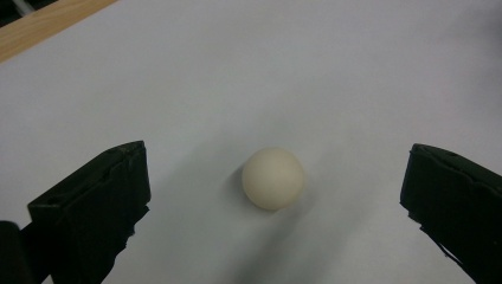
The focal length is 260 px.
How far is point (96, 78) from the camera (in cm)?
24.0
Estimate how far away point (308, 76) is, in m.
0.235
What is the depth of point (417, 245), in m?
0.164
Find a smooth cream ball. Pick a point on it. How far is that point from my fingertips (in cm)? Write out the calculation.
Where the fingertips would meet: at (273, 159), depth ≈ 11.4 cm
Smooth cream ball: at (272, 172), depth ≈ 15.2 cm
Ahead = object depth - fingertip depth = 15.2 - 11.4 = 3.8 cm
Right of the fingertips ≈ 0.3 cm
Down from the fingertips ≈ 1.0 cm
Total distance = √(ahead² + right² + down²) = √(3.8² + 0.3² + 1.0²) = 3.9 cm
